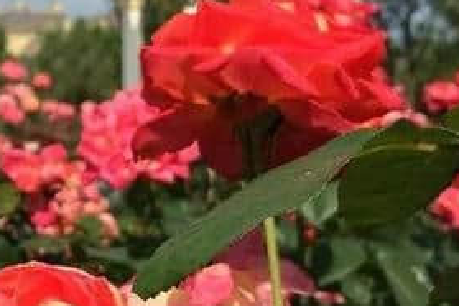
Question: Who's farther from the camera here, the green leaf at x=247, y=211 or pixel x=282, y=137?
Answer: Pixel x=282, y=137.

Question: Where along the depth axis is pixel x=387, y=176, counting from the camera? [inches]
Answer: 22.1 in.

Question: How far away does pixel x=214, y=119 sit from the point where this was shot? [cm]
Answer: 67.9 cm.

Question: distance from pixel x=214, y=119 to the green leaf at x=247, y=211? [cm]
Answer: 14.7 cm.

